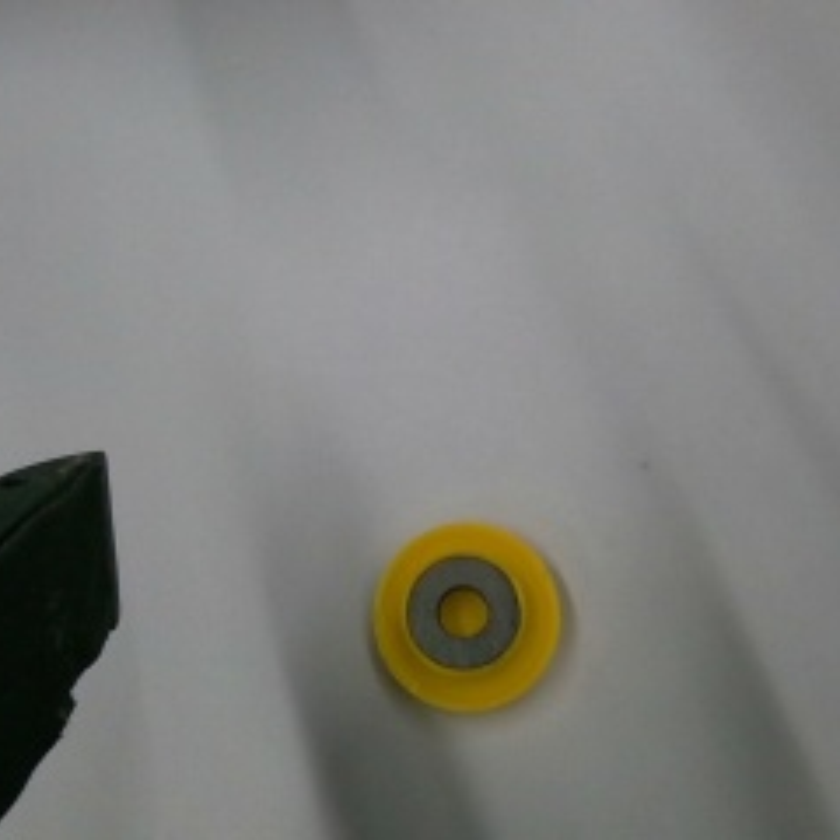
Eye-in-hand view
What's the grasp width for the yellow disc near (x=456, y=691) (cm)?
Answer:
~2.9 cm.
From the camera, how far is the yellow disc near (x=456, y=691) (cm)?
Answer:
~11.8 cm.
